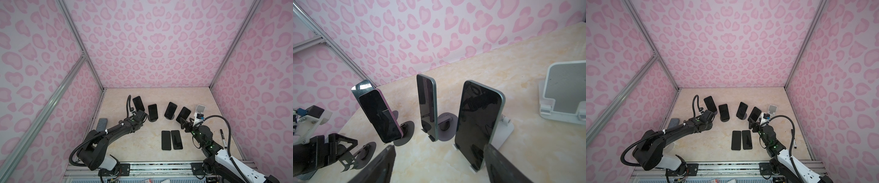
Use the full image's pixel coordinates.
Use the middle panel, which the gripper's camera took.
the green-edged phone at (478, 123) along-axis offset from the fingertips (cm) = 6.6
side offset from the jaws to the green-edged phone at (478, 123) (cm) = right by 6.8
